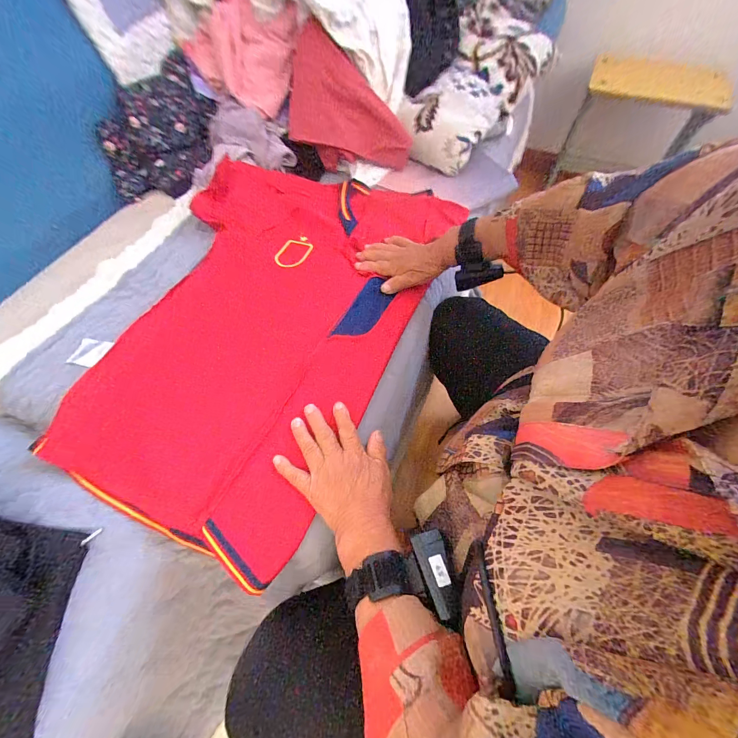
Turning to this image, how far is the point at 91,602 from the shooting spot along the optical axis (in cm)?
33.9

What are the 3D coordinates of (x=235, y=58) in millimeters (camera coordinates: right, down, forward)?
(-267, -619, 641)

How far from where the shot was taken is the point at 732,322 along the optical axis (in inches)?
5.26

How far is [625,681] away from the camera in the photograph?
0.12 m

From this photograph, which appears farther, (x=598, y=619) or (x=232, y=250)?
(x=232, y=250)

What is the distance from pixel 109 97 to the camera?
0.57 meters

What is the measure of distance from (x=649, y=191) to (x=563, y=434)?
23.1 centimetres

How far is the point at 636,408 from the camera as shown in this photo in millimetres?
171

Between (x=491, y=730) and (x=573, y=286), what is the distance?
1.223 ft

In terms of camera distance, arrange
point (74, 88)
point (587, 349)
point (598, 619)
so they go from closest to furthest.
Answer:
point (598, 619)
point (587, 349)
point (74, 88)

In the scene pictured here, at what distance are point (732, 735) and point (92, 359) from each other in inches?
24.38

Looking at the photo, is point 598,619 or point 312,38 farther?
point 312,38

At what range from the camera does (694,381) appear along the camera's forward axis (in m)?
0.14

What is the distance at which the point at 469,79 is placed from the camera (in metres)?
0.65

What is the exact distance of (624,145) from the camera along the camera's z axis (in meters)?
1.07

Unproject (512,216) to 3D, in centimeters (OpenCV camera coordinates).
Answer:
(17.5, -18.6, 39.2)

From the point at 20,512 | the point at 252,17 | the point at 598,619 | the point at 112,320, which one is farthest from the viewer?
the point at 252,17

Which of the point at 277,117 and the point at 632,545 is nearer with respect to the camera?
the point at 632,545

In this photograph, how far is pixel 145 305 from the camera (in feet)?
1.61

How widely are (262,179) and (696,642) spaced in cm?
74.8

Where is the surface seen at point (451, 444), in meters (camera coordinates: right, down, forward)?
(0.091, 0.084, 0.358)

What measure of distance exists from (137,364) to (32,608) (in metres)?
0.28

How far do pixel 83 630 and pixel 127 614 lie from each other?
0.04 metres
